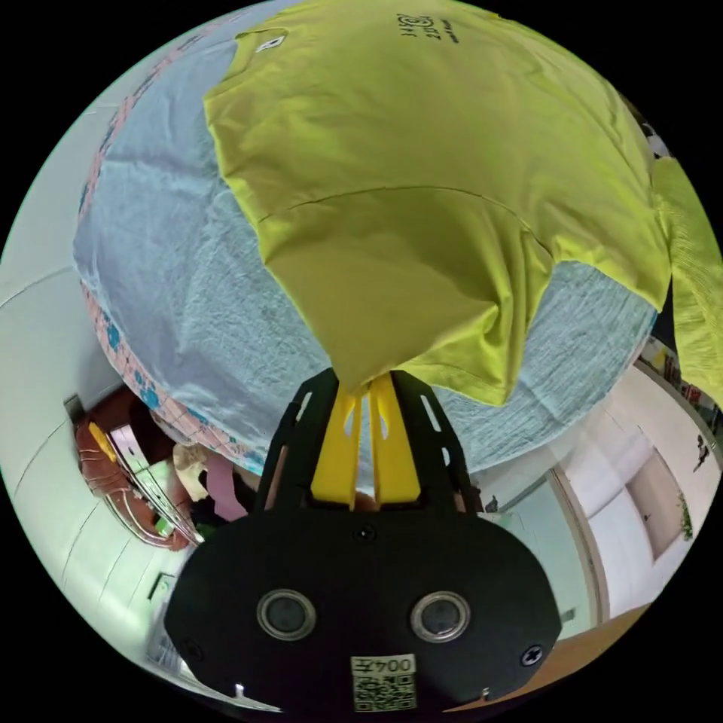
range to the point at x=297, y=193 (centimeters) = 13.2
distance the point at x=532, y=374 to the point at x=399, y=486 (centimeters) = 21.9
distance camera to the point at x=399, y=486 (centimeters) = 6.2
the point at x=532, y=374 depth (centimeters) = 19.1
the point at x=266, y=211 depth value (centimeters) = 13.4
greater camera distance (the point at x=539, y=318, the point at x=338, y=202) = point at x=539, y=318
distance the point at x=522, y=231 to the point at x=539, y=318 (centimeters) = 8.6
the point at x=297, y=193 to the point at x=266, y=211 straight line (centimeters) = 3.0
